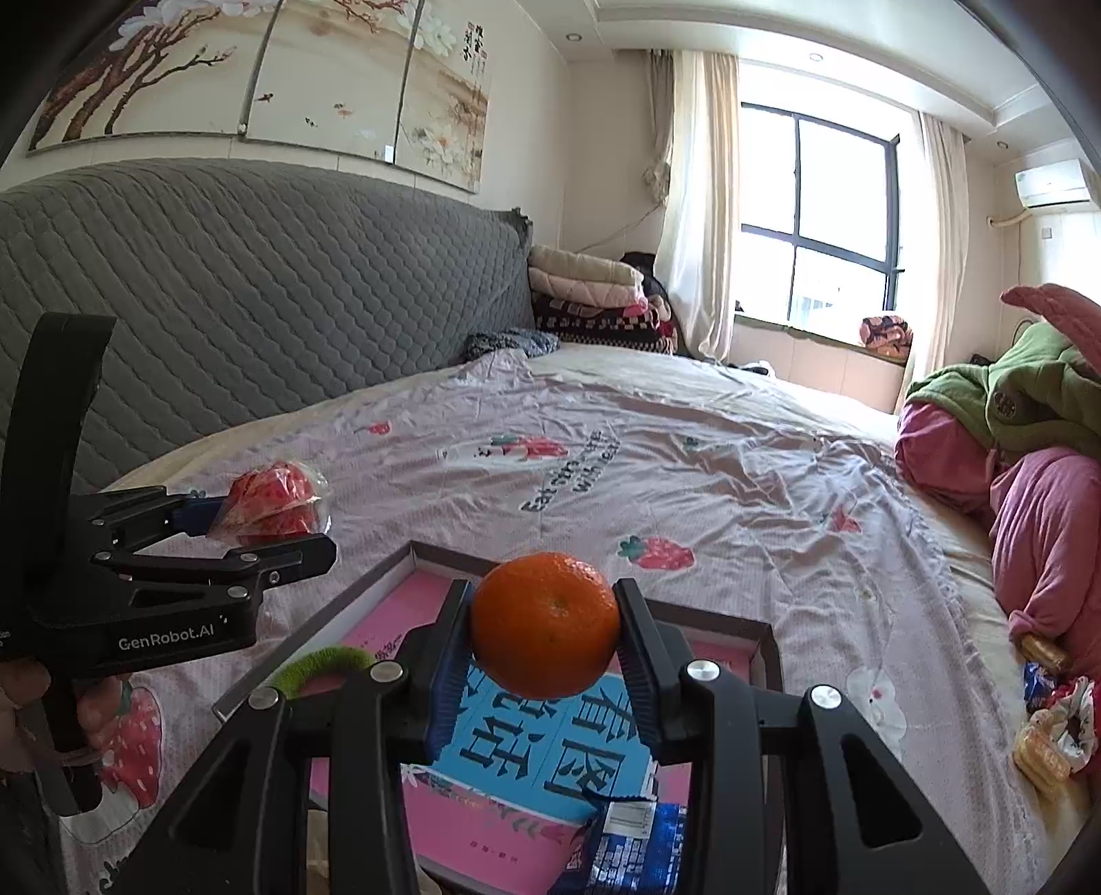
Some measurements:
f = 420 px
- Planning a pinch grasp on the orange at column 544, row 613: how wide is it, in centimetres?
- 3.7 cm wide.
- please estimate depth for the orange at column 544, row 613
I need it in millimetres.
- The depth is 95 mm.
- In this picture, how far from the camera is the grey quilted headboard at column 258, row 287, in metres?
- Its depth is about 0.625 m.
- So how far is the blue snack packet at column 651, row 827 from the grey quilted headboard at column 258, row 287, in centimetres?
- Straight line: 95.0 cm.
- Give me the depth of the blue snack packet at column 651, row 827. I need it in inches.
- 5.4 in from the camera.
